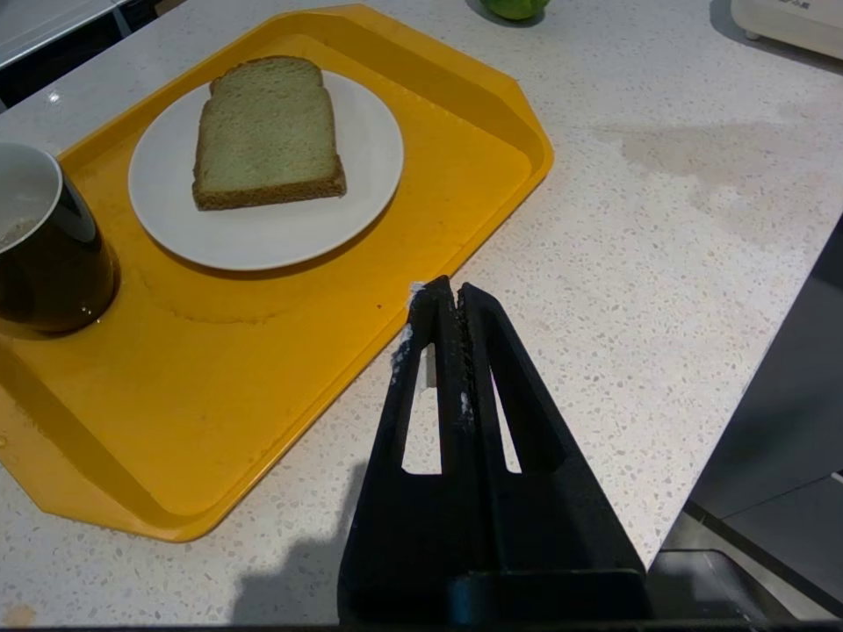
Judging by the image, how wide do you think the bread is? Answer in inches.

4.0

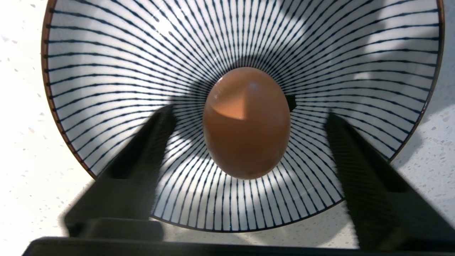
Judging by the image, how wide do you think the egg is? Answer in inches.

1.6

